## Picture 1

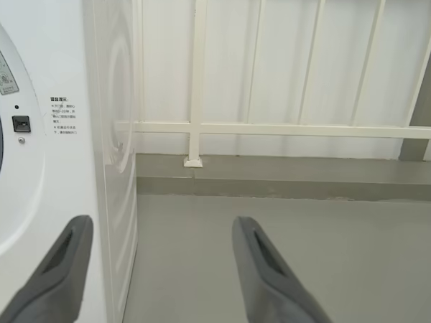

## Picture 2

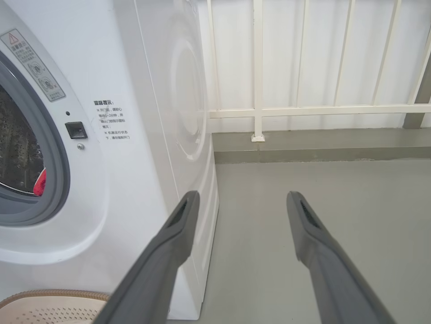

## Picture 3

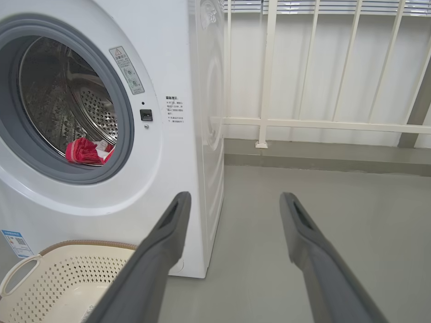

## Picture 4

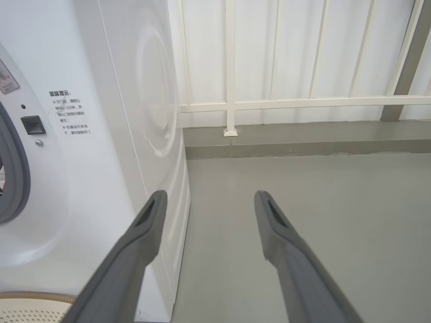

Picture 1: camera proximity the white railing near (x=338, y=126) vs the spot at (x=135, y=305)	spot at (x=135, y=305)
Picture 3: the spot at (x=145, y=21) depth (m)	0.369
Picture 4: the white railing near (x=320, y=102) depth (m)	1.181
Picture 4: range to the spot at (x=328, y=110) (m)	1.335
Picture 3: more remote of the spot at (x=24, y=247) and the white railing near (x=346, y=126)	white railing near (x=346, y=126)
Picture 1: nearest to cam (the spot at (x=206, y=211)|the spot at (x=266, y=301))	spot at (x=266, y=301)
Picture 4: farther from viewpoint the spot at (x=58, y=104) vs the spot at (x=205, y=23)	spot at (x=205, y=23)
